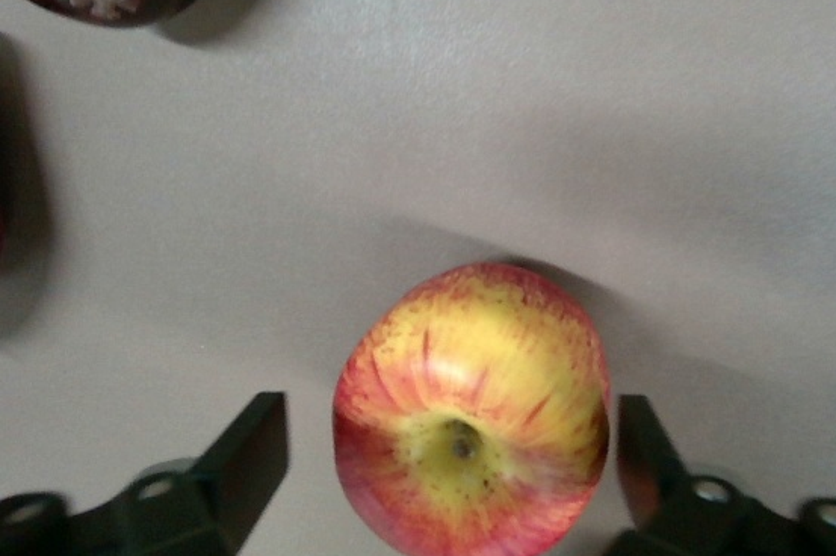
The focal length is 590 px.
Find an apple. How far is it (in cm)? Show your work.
Position in the image: (472, 396)
Opposite edges: (333, 413), (606, 413)
Size in the image = 606 - 333 = 273 px
Actual size ≈ 6.8 cm
Depth = focal length · actual size / size in the image = 590 · 6.8 / 273 = 14.7 cm
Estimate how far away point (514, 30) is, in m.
0.177
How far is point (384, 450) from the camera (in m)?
0.142
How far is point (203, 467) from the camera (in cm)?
11.7
